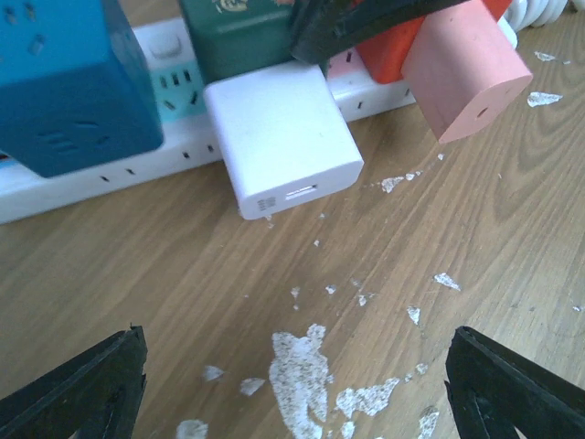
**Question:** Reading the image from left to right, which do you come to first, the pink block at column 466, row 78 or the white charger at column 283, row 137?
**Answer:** the white charger

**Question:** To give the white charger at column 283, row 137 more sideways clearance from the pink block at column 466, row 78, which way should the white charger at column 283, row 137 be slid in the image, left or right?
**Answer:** left

